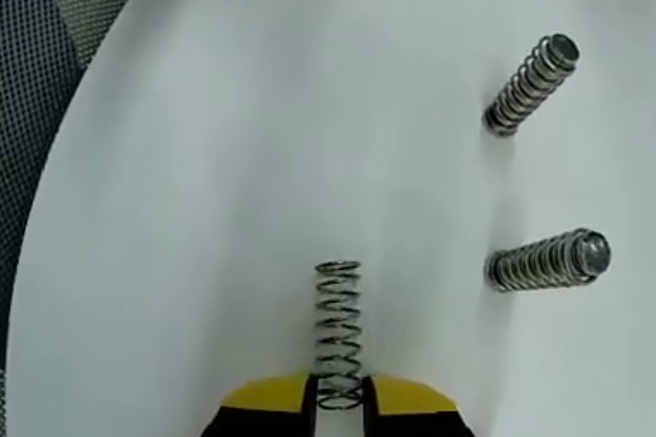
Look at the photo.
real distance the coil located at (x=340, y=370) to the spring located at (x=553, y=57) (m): 0.131
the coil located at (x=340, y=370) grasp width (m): 0.016
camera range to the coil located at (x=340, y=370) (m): 0.124
